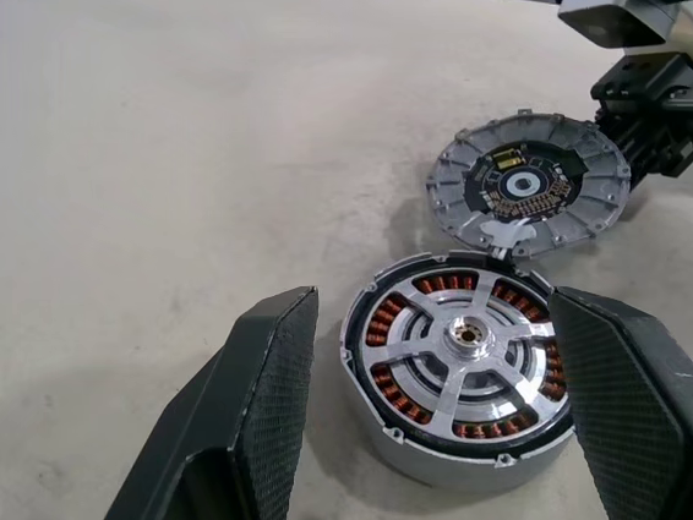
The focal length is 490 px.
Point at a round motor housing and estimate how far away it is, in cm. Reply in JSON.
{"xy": [453, 367], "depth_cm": 16.1}
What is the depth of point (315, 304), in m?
0.112
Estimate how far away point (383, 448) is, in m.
0.156
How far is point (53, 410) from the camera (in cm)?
17.3
